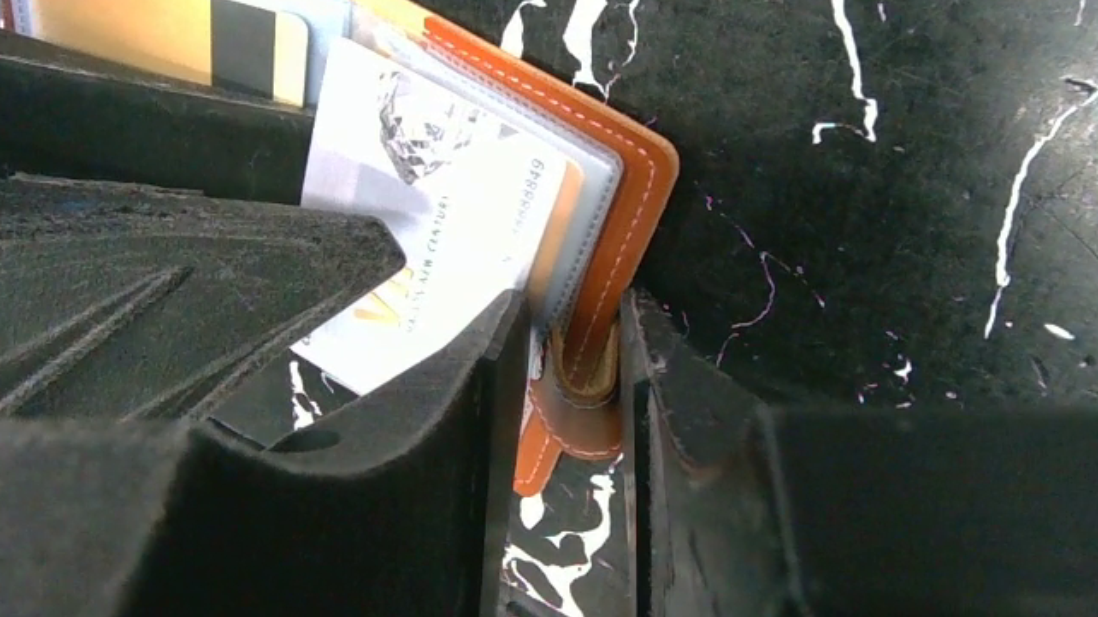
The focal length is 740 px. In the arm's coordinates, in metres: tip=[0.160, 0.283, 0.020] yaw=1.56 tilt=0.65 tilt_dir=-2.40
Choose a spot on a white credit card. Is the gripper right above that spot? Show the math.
White credit card: pixel (418, 163)
Where the gripper would land: (569, 305)
Gap right in the picture ≈ -0.030 m
Gap up in the picture ≈ 0.027 m
Picture right, in the arm's axes = (cos(yaw), sin(yaw)) = (cos(1.56), sin(1.56)) = (0.011, 1.000)
Picture up, in the arm's axes = (-sin(yaw), cos(yaw)) = (-1.000, 0.011)
Move = gap right * picture right + gap up * picture up = -0.030 * (0.011, 1.000) + 0.027 * (-1.000, 0.011) = (-0.027, -0.030) m
Target = tip + move = (0.160, 0.283) + (-0.027, -0.030) = (0.133, 0.253) m
Distance to move = sqrt((-0.027)^2 + (-0.030)^2) = 0.040 m
Lined up (within 0.02 m)? 0.040 >= 0.02, so no
